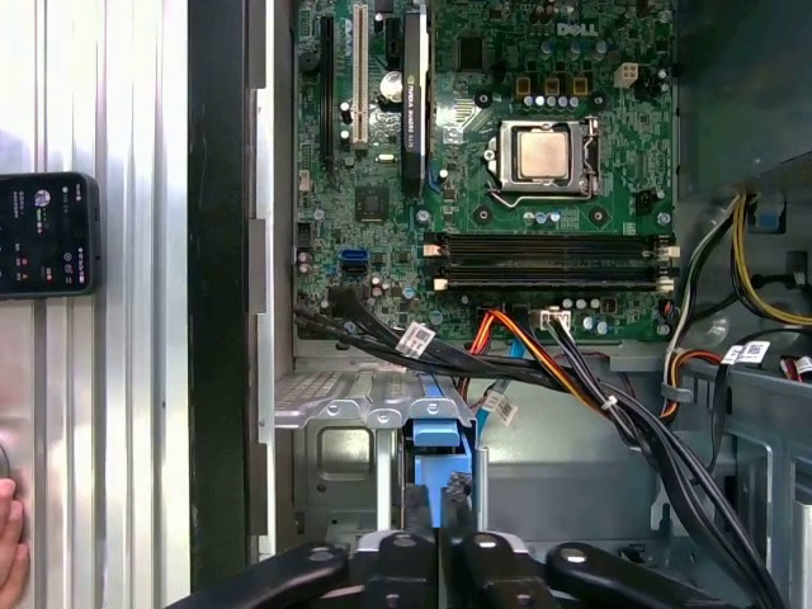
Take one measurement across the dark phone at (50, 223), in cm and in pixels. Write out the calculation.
Real size ≈ 7.9 cm
Edges: (50, 173), (50, 296)
Size in pixels = 296 - 173 = 123 px
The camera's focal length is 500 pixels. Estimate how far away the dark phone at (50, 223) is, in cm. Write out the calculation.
Distance = focal length · real size / size in pixels = 500 · 7.9 / 123 = 32.1 cm
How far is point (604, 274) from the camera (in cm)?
31.8
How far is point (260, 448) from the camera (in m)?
0.169
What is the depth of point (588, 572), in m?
0.102
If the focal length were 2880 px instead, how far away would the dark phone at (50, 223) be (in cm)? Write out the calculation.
Distance = focal length · real size / size in pixels = 2880 · 7.9 / 123 = 185.0 cm
